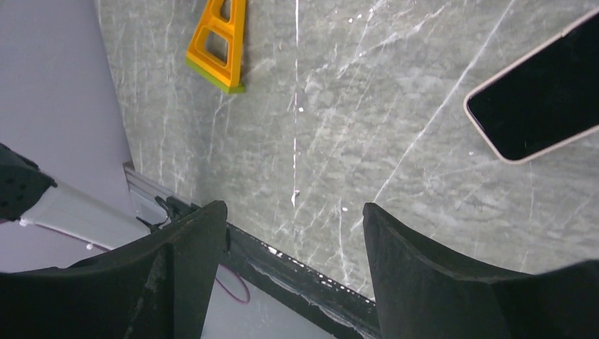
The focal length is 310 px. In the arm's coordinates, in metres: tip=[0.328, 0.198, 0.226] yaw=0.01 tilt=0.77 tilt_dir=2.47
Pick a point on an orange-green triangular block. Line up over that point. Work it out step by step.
Orange-green triangular block: pixel (238, 90)
Going straight down, the gripper lands at: (428, 118)
Offset right in the image ≈ -0.258 m
Offset up in the image ≈ 0.004 m
Image right, in the arm's axes = (cos(yaw), sin(yaw)) = (cos(0.01), sin(0.01)) = (1.000, 0.010)
Image up, in the arm's axes = (-sin(yaw), cos(yaw)) = (-0.010, 1.000)
Move = offset right × image right + offset up × image up = -0.258 × (1.000, 0.010) + 0.004 × (-0.010, 1.000) = (-0.258, 0.001) m
New position = tip + move = (0.328, 0.198) + (-0.258, 0.001) = (0.070, 0.199) m
Distance to move = √((-0.258)² + 0.001²) = 0.258 m
Lined up before the move (within 0.02 m)? 0.258 ≥ 0.02, so no
